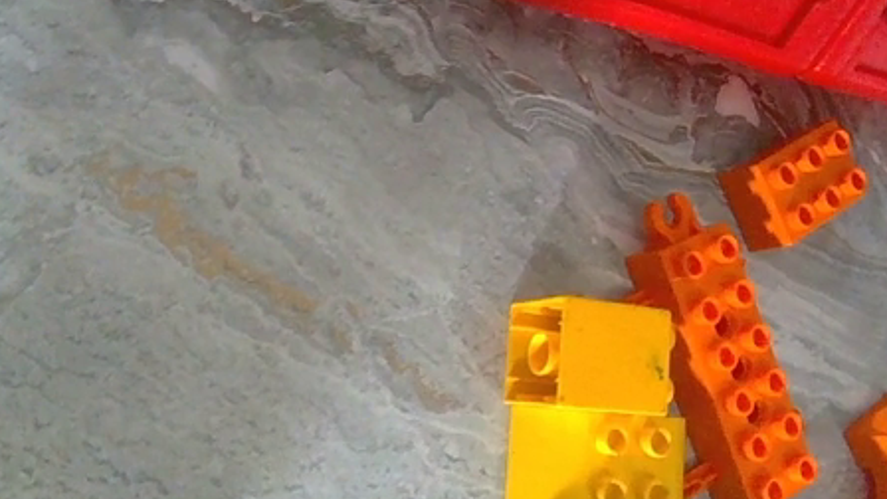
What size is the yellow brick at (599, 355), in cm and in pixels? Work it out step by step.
Physical size ≈ 4.9 cm
Endpoints: (507, 347), (669, 361)
Size in pixels = √((669 - 507)² + (361 - 347)²) = 163 px
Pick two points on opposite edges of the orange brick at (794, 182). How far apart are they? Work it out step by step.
Physical size ≈ 3.2 cm
Endpoints: (778, 149), (817, 229)
Size in pixels = √((817 - 778)² + (229 - 149)²) = 89 px
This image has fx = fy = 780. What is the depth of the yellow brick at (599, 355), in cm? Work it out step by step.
Depth = focal length · physical size / size in pixels = 780 · 4.9 / 163 = 23.4 cm
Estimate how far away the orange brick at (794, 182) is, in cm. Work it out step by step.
Depth = focal length · physical size / size in pixels = 780 · 3.2 / 89 = 28.0 cm
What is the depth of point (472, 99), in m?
0.250
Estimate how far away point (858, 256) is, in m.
0.315
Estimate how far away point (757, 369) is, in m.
0.262
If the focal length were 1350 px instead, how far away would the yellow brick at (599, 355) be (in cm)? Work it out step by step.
Depth = focal length · physical size / size in pixels = 1350 · 4.9 / 163 = 40.6 cm
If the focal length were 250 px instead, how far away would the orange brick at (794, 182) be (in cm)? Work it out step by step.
Depth = focal length · physical size / size in pixels = 250 · 3.2 / 89 = 9.0 cm
